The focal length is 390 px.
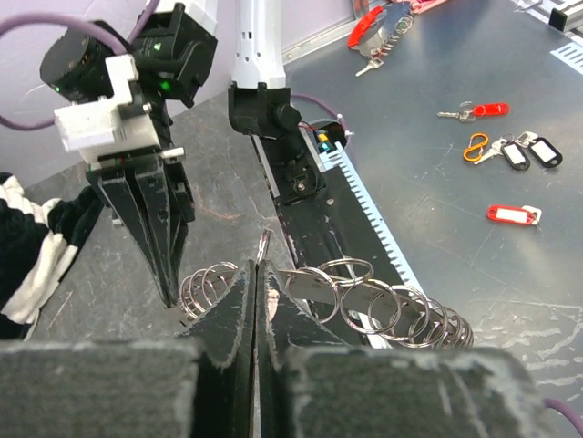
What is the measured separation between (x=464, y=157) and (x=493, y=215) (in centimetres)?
10.3

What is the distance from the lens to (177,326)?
21.02 inches

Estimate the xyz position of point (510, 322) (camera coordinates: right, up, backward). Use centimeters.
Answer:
(22.5, -10.7, -42.1)

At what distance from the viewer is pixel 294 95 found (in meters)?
0.738

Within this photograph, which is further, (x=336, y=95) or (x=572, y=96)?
(x=336, y=95)

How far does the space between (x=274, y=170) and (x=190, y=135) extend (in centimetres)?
24.2

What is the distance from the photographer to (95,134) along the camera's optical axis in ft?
0.820

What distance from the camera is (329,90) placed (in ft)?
2.366

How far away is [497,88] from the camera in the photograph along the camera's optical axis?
23.89 inches

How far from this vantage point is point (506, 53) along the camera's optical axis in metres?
0.642

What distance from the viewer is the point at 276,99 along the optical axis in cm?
53.0

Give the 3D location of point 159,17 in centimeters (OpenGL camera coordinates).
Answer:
(-13.0, 19.9, -37.9)

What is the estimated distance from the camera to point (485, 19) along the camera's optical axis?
0.703 meters

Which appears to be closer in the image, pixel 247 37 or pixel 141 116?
pixel 141 116

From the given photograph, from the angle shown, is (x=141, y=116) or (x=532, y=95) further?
(x=532, y=95)

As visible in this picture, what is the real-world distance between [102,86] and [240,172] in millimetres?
368

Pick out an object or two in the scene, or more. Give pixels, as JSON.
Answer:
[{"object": "rings", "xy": [344, 296]}]

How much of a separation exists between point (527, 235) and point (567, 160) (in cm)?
12.2
